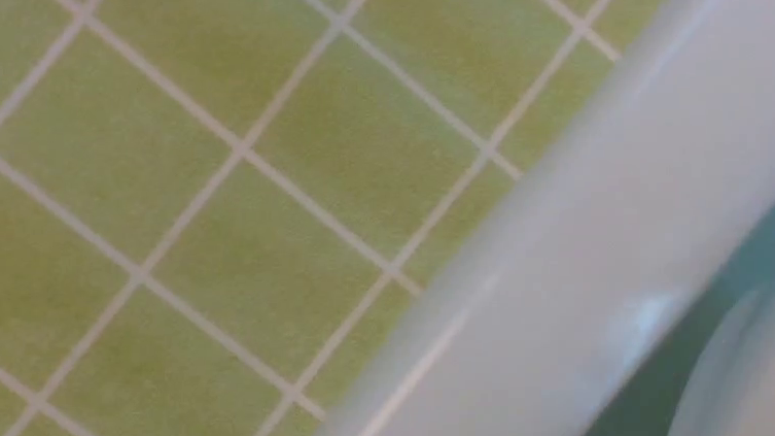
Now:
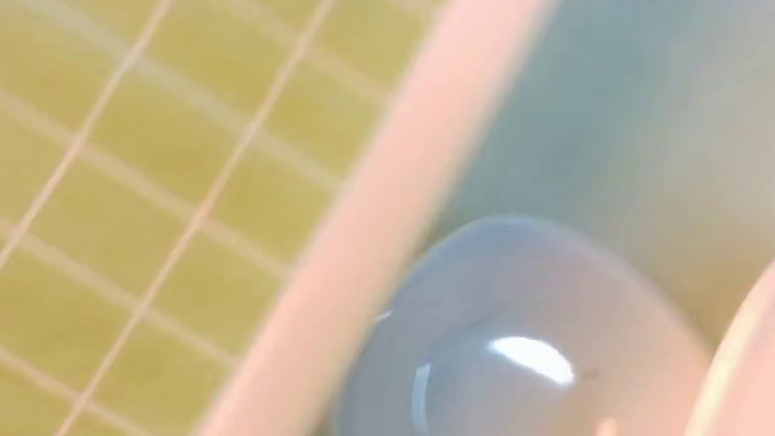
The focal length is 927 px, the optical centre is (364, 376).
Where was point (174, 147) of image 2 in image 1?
[211, 45]
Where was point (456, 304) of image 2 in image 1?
hidden
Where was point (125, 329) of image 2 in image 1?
[111, 304]
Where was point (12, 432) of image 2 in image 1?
out of view
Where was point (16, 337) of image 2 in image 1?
out of view
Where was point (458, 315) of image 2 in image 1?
hidden
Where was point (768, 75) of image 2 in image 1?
out of view
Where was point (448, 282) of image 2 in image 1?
hidden
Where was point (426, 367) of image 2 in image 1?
hidden
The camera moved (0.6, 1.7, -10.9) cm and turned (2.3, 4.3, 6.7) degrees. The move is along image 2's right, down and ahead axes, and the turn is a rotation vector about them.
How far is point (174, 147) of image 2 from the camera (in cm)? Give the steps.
In image 1: (211, 45)
Lens distortion: small
Corrected for the turn = (211, 45) rotated by (-2.3, -4.3, -6.7) degrees = (105, 105)
Disparity in x = 105 - 174 = -69 px
Pixels from centre = 105 - 364 = -259 px
Depth = (focal length * move right - pixels from centre * move ahead) / disparity = (927 * 0.6 - (-259) * (-10.9)) / (-69) = (556.2 - 2823.1) / (-69) = -2266.9 / (-69) = 32.9 cm
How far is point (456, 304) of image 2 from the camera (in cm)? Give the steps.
In image 1: hidden, so can't triangulate
Depth by eye: about 35.4 cm
